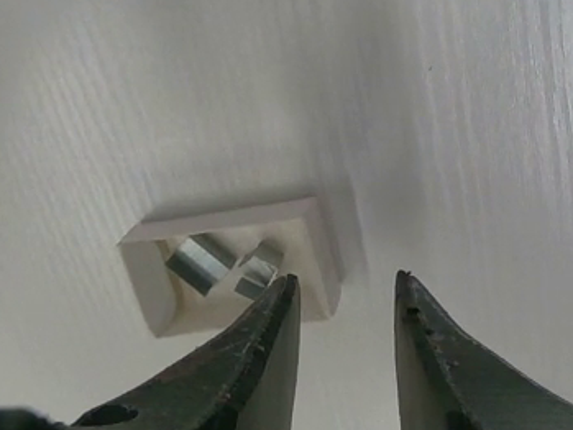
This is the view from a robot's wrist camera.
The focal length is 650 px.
Between pixel (2, 7) and pixel (266, 302), the lens is nearest to pixel (266, 302).
Pixel (84, 281) appears at a camera distance of 20.0 cm.
The z-distance from the camera to pixel (191, 381) is 8.7 cm.
Between pixel (339, 79) and pixel (440, 320), the more distant from the lens is pixel (339, 79).
Pixel (217, 7) appears at a camera distance of 16.0 cm.
